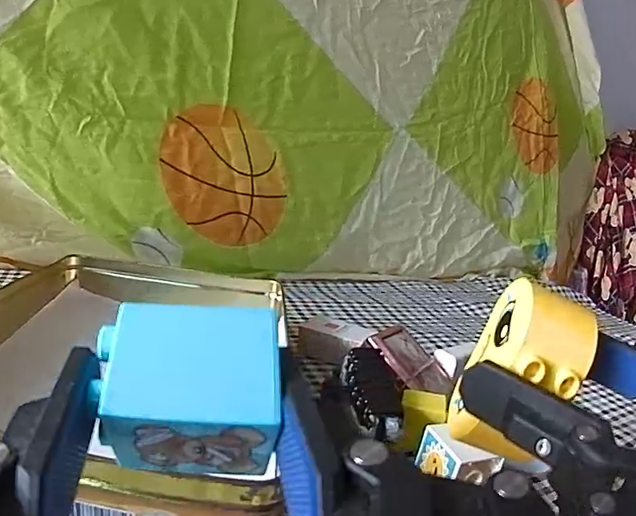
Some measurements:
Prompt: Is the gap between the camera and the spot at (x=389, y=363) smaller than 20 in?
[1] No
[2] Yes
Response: 2

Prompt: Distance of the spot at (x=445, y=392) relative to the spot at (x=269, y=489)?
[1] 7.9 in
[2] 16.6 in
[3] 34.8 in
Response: 1

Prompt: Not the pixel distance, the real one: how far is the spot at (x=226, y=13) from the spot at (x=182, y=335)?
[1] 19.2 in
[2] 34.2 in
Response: 1

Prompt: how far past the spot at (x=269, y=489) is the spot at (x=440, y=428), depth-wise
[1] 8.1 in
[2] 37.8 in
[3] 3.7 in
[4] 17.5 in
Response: 3

